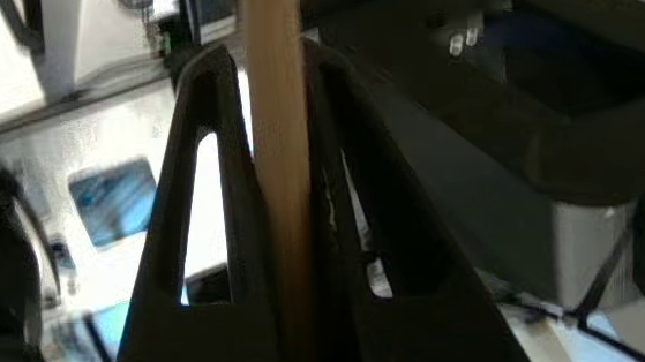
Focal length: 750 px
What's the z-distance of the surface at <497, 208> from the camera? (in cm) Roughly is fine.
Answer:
Somewhere near 35 centimetres.
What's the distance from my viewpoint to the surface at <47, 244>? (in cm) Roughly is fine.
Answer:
Maybe 48 centimetres.
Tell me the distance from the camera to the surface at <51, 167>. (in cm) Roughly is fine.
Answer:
The camera is 46 centimetres from the surface at <51, 167>.
